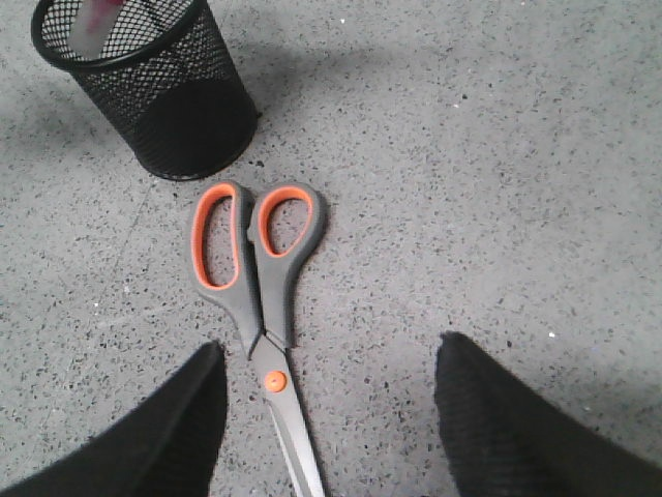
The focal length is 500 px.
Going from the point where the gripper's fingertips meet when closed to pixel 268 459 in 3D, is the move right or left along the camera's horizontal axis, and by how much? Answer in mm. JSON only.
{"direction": "left", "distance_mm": 30}

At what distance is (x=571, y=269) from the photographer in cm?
24.3

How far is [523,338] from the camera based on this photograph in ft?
0.76

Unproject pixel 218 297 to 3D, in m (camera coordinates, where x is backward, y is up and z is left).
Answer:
(-0.259, -0.031, 0.059)

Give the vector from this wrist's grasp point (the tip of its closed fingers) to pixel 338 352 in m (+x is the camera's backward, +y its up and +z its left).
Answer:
(-0.127, -0.023, -0.001)

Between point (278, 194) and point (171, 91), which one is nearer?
point (171, 91)

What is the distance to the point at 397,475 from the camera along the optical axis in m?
0.21

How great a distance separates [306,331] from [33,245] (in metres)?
0.18

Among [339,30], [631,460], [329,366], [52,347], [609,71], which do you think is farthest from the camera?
[339,30]

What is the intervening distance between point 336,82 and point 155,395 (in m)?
0.27

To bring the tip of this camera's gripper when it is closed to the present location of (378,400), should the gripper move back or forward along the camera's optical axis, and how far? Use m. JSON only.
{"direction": "forward", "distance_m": 0.113}

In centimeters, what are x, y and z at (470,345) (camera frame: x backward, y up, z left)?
(-10.5, -2.2, -2.8)

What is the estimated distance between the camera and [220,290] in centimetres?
26.0

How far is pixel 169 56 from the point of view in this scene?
0.24 m

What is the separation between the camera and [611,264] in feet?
0.79

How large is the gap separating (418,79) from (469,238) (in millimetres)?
117

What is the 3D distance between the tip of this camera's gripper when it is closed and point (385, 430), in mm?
121

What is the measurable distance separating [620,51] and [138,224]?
0.991 ft

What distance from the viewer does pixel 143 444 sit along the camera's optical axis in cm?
7.4

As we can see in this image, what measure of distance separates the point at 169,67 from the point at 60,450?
19.0cm

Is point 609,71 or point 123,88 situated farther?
point 609,71

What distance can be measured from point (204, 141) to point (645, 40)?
265mm

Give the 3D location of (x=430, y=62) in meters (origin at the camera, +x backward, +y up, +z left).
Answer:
(-0.323, 0.111, -0.061)

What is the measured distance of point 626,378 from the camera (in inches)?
8.54

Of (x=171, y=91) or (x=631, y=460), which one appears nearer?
(x=631, y=460)

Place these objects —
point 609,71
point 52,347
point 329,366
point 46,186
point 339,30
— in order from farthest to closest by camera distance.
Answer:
point 339,30, point 46,186, point 609,71, point 52,347, point 329,366

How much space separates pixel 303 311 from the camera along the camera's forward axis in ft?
0.85
